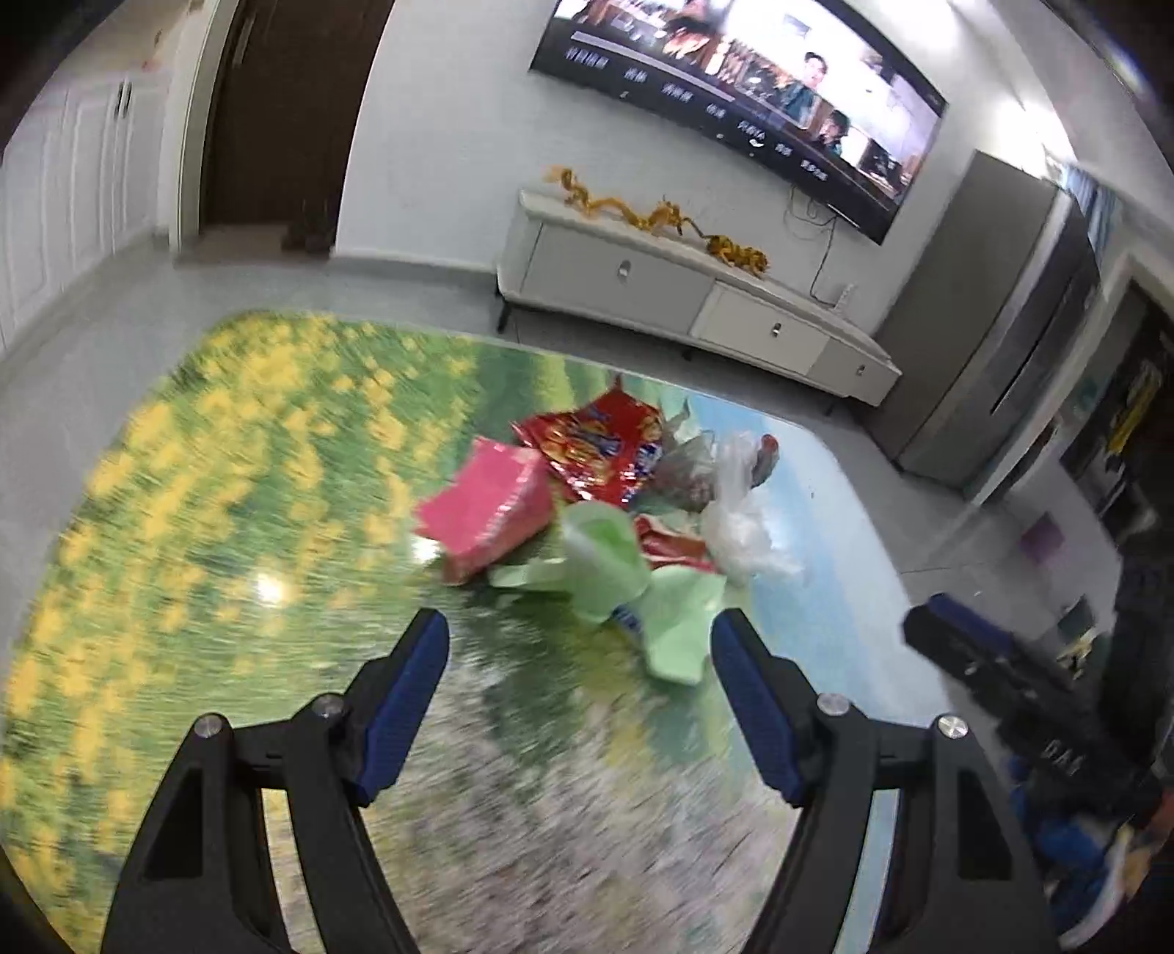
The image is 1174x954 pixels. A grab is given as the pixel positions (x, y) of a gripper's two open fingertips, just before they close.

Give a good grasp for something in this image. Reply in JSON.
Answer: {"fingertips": [[506, 560], [655, 573]]}

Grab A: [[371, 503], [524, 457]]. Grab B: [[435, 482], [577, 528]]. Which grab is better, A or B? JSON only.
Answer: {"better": "B", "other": "slips"}

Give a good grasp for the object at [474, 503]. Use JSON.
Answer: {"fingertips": [[402, 567], [563, 506]]}

